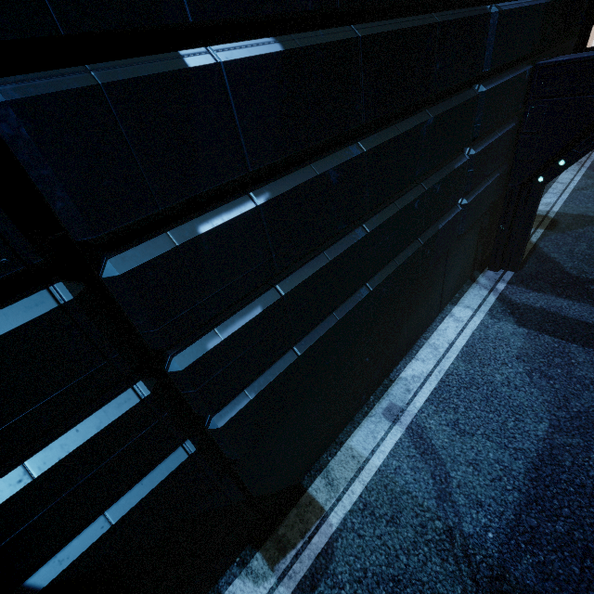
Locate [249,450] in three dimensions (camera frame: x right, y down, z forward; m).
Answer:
(-0.62, 1.99, 3.85)

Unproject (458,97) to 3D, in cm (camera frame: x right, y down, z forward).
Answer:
(236, -291, 434)

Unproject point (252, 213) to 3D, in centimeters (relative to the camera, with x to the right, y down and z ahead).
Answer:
(-36, -69, 244)

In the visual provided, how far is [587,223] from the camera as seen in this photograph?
9797mm

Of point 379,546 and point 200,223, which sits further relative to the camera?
point 379,546

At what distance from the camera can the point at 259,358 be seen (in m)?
3.08

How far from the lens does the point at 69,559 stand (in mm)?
2324

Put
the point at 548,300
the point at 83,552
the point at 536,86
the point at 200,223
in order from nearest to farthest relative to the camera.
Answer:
the point at 200,223
the point at 83,552
the point at 536,86
the point at 548,300

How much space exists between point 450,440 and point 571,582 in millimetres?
2019

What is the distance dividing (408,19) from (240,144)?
2519mm

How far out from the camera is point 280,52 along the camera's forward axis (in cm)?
216

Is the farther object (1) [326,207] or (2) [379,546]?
(2) [379,546]

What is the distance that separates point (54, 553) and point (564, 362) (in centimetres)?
834

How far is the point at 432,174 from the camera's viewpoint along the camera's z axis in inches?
185

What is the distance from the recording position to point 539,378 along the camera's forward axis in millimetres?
5945

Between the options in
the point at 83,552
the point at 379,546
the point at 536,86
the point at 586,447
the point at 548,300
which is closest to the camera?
the point at 83,552

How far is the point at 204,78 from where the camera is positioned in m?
1.87

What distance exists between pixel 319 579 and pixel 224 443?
287 centimetres

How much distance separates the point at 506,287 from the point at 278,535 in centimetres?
805

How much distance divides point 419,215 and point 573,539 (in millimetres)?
4971

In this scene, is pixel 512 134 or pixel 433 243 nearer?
pixel 433 243

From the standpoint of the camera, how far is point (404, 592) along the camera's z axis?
3963 mm

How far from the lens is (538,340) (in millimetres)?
6641
